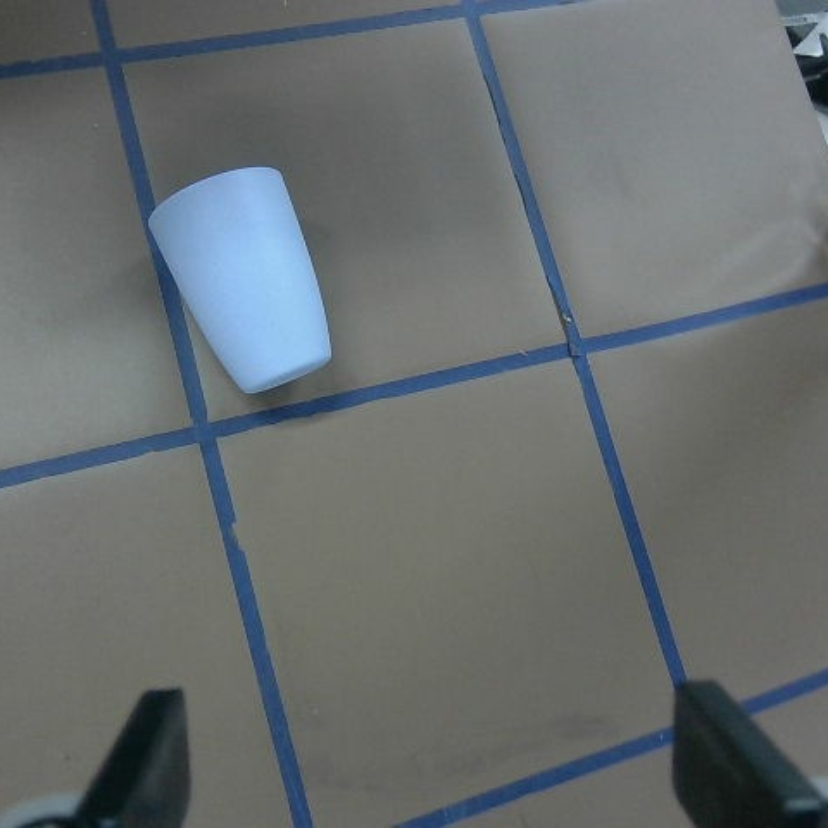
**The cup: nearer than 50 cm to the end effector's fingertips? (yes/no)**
yes

